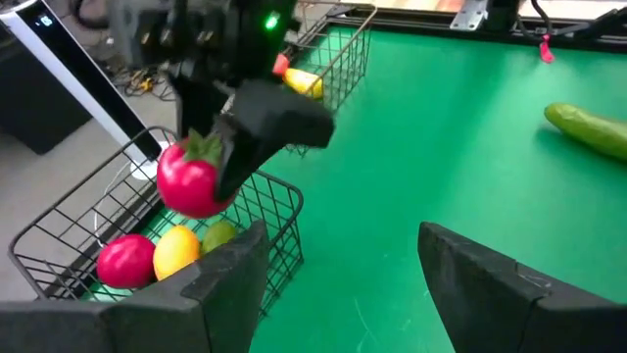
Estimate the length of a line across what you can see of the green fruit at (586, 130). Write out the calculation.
Physical span ≈ 3.7 cm
Edge pixels: (583, 142), (592, 113)
Apparent span = √((592 − 583)² + (142 − 113)²) = 30 px
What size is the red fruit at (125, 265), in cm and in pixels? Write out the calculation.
Physical span ≈ 6.6 cm
Edge pixels: (125, 235), (125, 288)
Apparent span = 288 − 235 = 53 px
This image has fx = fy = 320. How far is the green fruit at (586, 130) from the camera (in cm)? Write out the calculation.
Distance = focal length × physical span / apparent span = 320 × 3.7 / 30 = 39.5 cm
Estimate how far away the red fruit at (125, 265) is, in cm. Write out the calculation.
Distance = focal length × physical span / apparent span = 320 × 6.6 / 53 = 39.8 cm
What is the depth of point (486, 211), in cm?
39.4
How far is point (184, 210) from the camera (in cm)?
24.3
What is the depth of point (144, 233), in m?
0.481
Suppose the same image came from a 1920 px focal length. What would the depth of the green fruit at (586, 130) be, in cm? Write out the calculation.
Distance = focal length × physical span / apparent span = 1920 × 3.7 / 30 = 236.8 cm
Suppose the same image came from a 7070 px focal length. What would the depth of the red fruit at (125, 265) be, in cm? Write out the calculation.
Distance = focal length × physical span / apparent span = 7070 × 6.6 / 53 = 880.4 cm
